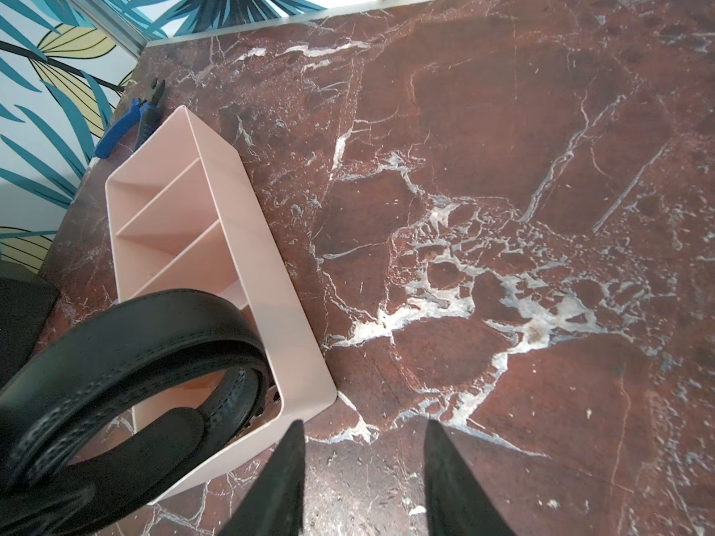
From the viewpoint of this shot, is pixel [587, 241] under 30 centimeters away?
Yes.
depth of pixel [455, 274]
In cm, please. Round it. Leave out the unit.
22
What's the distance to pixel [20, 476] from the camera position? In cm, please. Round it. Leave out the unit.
11
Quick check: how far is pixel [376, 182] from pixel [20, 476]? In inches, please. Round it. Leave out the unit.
10
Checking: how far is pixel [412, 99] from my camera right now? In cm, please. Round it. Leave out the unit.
27
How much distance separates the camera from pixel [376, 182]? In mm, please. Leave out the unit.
267
